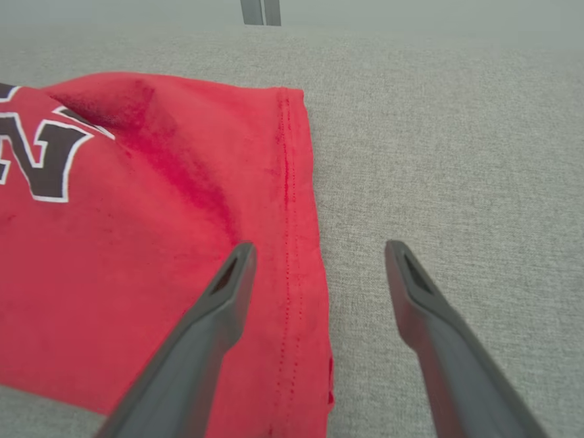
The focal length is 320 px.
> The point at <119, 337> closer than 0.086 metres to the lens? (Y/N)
N
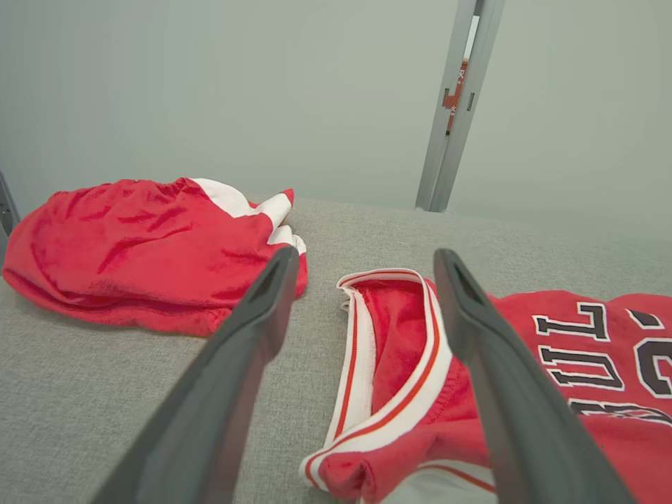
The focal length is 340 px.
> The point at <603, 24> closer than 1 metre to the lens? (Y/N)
Y
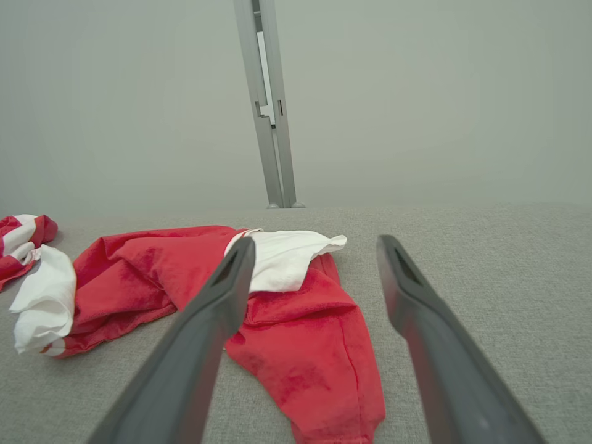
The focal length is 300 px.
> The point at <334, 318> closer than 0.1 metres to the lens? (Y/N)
N
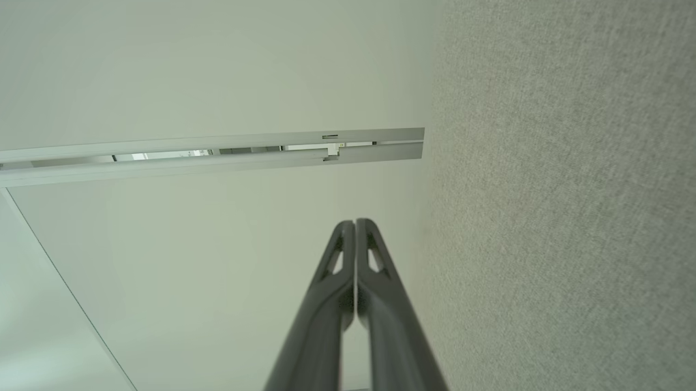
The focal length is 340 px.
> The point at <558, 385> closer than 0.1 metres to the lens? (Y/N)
N
